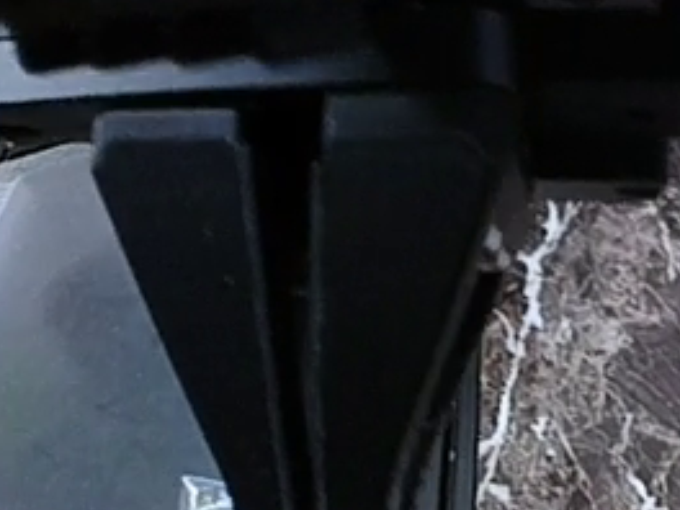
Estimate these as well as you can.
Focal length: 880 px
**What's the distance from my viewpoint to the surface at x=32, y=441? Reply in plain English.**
Looks like 563 millimeters.

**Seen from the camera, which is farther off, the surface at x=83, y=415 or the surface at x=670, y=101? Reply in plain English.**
The surface at x=83, y=415 is further.

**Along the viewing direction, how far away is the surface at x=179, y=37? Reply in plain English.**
Its depth is about 97 millimeters.

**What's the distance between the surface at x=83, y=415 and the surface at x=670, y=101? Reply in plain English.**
approx 518 millimeters

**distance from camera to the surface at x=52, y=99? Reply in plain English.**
Depth: 101 millimeters.

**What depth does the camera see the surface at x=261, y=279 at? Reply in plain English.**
Its depth is about 98 millimeters.

